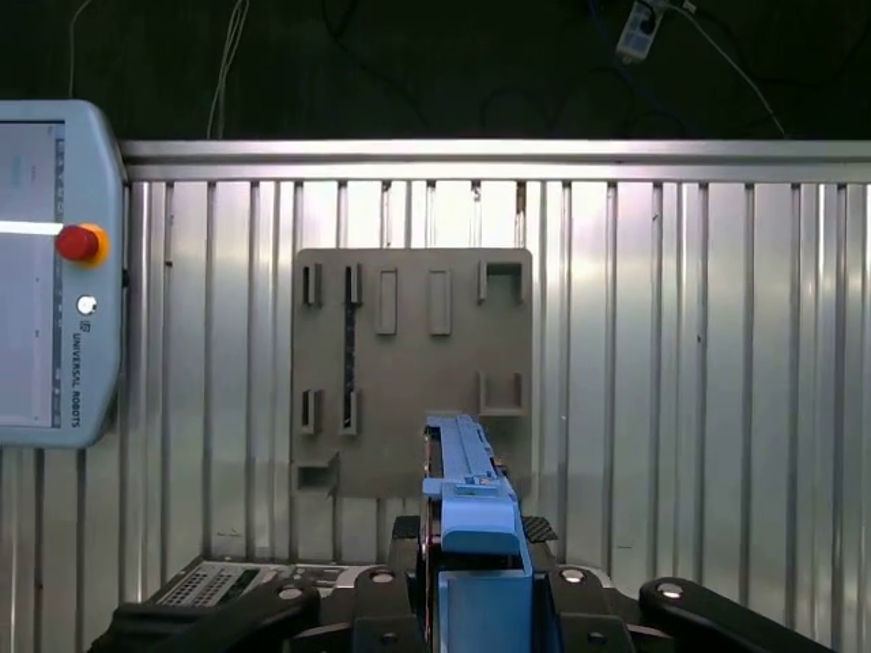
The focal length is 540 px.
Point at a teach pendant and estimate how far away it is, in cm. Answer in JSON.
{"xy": [41, 272], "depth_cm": 45.7}
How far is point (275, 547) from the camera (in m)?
0.484
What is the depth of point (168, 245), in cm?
49.4
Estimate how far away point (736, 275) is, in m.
0.470
